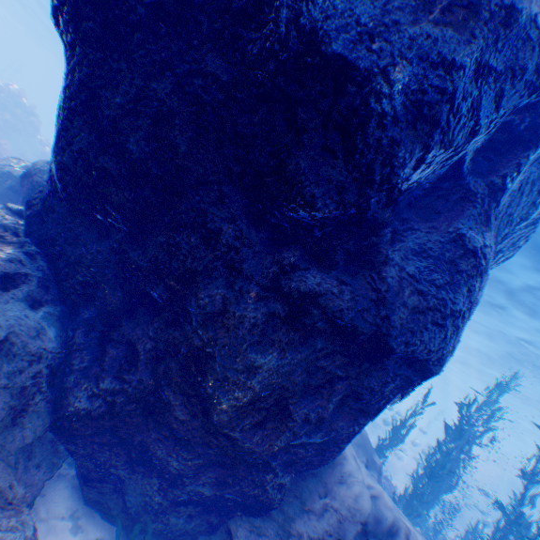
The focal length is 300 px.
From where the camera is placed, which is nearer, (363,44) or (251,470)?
(363,44)

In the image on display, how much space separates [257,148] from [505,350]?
87.3ft

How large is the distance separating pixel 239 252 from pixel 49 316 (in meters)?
2.90

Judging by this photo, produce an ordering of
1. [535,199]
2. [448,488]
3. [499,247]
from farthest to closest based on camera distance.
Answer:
[448,488]
[499,247]
[535,199]

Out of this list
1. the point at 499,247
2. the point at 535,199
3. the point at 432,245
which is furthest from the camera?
the point at 499,247

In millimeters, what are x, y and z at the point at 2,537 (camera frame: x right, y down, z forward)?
(-2282, 2285, 2548)

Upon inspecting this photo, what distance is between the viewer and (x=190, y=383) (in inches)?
144

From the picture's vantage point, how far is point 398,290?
356 cm

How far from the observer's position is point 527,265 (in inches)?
508

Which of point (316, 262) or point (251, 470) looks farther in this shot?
point (251, 470)

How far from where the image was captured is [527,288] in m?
14.2

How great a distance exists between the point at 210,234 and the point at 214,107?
1.29 m

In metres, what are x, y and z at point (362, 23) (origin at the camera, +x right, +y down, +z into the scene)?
(0.85, -2.24, 2.78)

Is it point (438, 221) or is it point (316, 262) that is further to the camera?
point (438, 221)

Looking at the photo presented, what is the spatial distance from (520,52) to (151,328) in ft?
17.5

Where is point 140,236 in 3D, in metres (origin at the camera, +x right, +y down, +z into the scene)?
(-1.69, -0.44, 3.96)

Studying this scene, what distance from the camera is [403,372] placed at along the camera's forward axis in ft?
12.9

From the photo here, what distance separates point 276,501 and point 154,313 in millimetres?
3206

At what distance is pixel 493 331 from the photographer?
809 inches

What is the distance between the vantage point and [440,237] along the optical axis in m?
3.99

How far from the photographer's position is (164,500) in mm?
4383

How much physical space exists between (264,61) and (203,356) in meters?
3.08

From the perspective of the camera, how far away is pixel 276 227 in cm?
371
